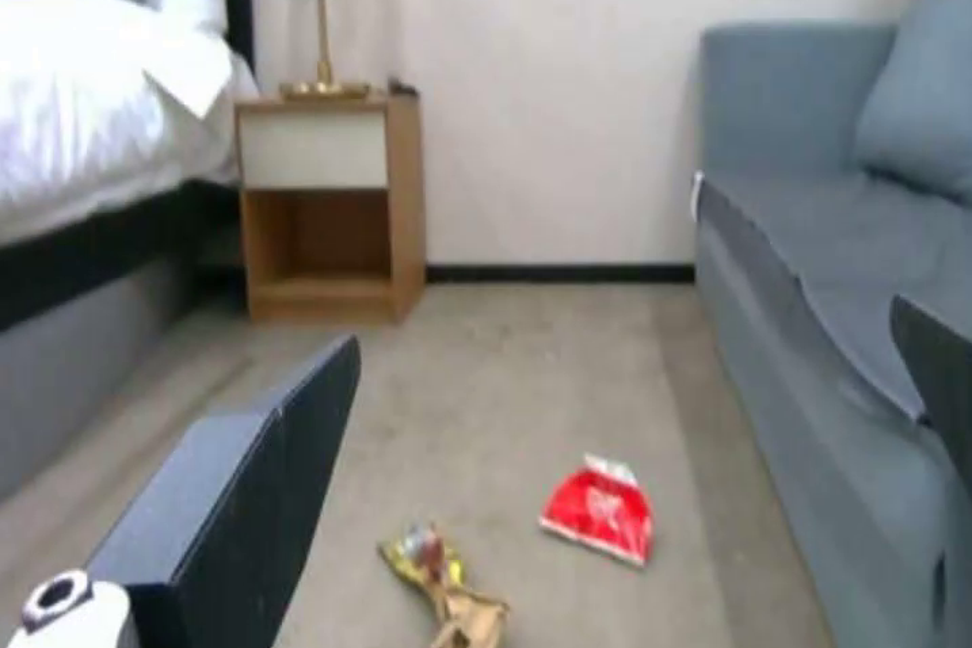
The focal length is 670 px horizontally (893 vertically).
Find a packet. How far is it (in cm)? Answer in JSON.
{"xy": [599, 513], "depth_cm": 95.1}
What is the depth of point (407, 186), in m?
1.836
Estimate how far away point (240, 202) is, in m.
1.684
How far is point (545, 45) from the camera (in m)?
1.935
